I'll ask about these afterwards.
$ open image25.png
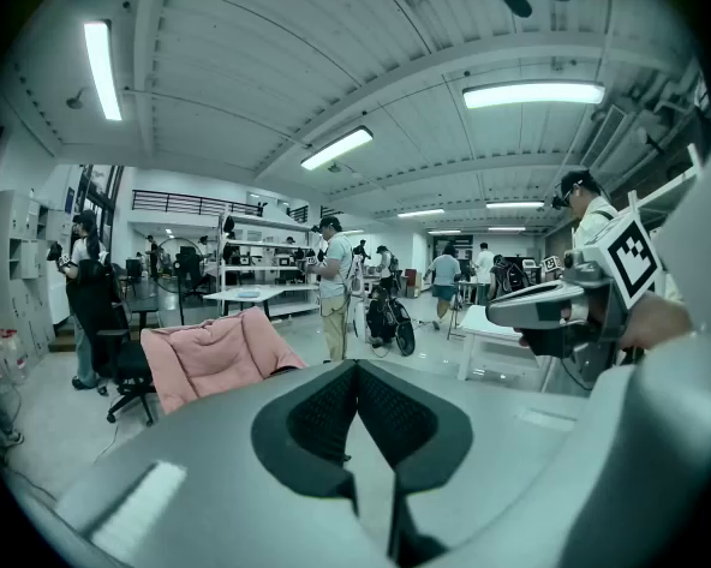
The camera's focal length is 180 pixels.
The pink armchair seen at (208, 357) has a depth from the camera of sixty-six centimetres.
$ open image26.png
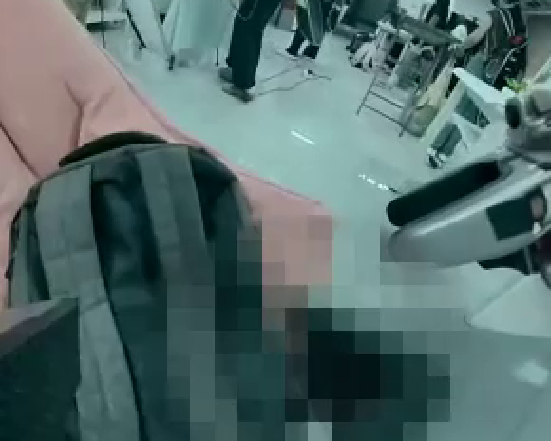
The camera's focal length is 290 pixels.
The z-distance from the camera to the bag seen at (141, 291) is thirty-two centimetres.
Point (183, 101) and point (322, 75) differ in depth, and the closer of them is point (183, 101).
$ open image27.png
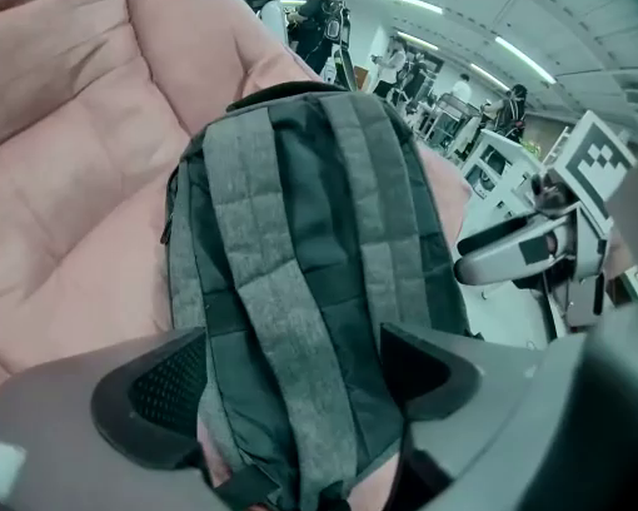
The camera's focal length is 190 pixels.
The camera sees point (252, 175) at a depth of fifteen centimetres.
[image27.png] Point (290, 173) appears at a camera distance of seventeen centimetres.
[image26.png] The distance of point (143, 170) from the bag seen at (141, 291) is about fifteen centimetres.
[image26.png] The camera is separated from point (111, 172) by thirty-one centimetres.
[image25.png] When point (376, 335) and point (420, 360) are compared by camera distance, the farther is point (376, 335).
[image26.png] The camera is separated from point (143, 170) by thirty-one centimetres.
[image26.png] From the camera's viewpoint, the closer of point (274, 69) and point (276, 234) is point (276, 234).
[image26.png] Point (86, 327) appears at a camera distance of twenty-seven centimetres.
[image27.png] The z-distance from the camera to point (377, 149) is eighteen centimetres.
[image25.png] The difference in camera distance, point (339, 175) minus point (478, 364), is two hundred twenty-seven centimetres.
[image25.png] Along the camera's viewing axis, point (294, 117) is one hundred sixty-five centimetres out.
